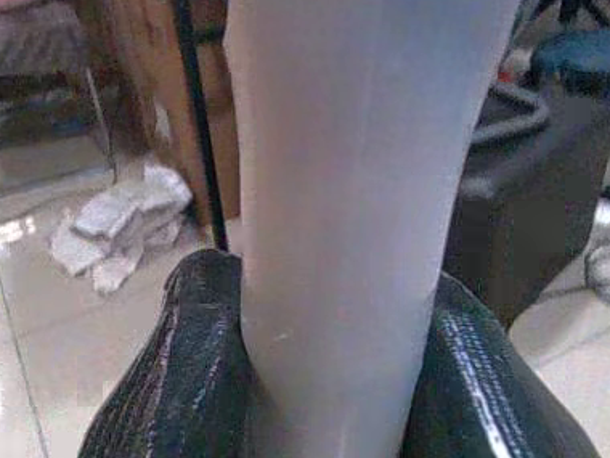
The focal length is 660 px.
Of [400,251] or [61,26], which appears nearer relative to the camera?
[400,251]

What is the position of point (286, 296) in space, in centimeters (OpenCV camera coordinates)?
(-0.2, 0.6, 6.3)

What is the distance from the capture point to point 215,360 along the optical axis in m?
0.065

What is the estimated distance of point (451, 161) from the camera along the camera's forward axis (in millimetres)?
60

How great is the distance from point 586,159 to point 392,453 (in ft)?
3.459

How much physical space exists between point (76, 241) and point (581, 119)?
0.936 m

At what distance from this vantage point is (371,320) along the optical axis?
6.3cm

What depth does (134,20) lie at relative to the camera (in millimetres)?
1331

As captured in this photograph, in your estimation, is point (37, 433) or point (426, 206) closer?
point (426, 206)

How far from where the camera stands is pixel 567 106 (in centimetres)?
102.8

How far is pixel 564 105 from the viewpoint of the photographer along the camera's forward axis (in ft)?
3.388

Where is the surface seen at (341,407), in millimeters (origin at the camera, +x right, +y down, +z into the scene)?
(4, 19, 69)

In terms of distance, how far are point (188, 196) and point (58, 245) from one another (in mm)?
285

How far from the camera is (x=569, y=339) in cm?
102.7

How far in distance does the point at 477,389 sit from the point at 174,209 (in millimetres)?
1247

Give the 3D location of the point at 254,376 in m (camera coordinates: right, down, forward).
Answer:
(-0.006, 0.016, 0.070)

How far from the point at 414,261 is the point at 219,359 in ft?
0.071

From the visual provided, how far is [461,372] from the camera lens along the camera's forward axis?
69 millimetres

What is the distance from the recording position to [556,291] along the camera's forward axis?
43.98 inches

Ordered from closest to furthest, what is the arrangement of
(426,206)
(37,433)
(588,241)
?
(426,206), (37,433), (588,241)

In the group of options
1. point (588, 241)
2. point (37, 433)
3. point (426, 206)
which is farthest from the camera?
point (588, 241)

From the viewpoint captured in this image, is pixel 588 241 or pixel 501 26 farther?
pixel 588 241
